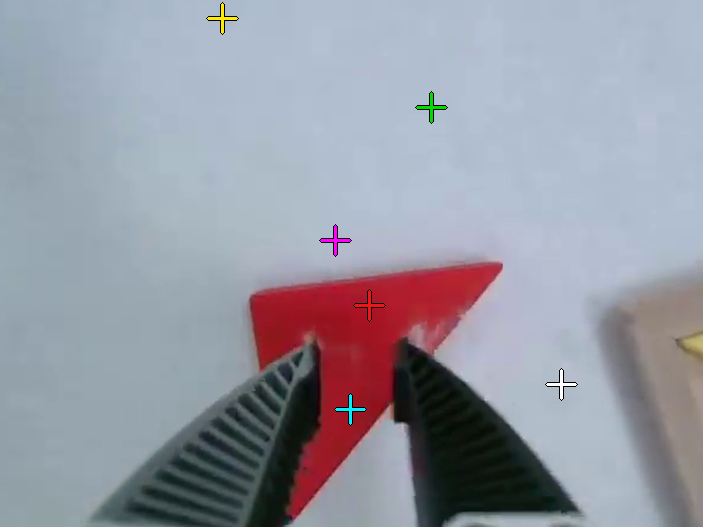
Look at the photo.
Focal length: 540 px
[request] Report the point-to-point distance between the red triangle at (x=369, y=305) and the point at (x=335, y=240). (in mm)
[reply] Roughly 22 millimetres
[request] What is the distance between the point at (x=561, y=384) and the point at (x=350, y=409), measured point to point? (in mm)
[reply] Roughly 62 millimetres
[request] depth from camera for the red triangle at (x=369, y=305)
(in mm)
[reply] Roughly 147 millimetres
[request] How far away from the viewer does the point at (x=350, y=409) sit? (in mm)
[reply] Roughly 154 millimetres
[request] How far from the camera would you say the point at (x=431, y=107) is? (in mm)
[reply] Roughly 148 millimetres
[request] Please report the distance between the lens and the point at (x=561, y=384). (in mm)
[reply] Roughly 157 millimetres
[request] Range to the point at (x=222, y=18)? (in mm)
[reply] Roughly 146 millimetres
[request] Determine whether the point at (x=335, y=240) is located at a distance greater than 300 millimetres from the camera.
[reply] No
